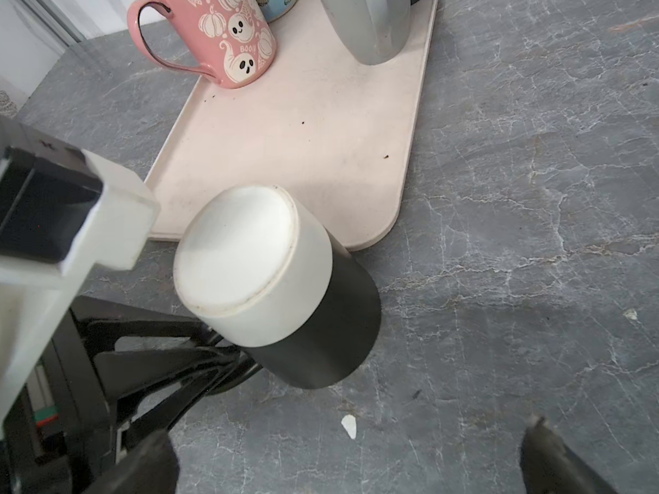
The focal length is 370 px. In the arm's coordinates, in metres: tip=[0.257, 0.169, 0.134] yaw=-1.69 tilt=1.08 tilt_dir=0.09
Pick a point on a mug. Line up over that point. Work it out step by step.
Mug: pixel (262, 267)
Spot straight below the gripper: (428, 474)
Error right in the image ≈ -0.040 m
Error up in the image ≈ 0.066 m
Image right, in the arm's axes = (cos(yaw), sin(yaw)) = (cos(-1.69), sin(-1.69)) = (-0.119, -0.993)
Image up, in the arm's axes = (-sin(yaw), cos(yaw)) = (0.993, -0.119)
Move = error right · image right + error up · image up = -0.040 · (-0.119, -0.993) + 0.066 · (0.993, -0.119) = (0.070, 0.032) m
Goal = tip + move = (0.257, 0.169) + (0.070, 0.032) = (0.327, 0.201) m
Distance to move = √(0.070² + 0.032²) = 0.077 m
Lined up before the move (within 0.02 m)? 0.077 ≥ 0.02, so no
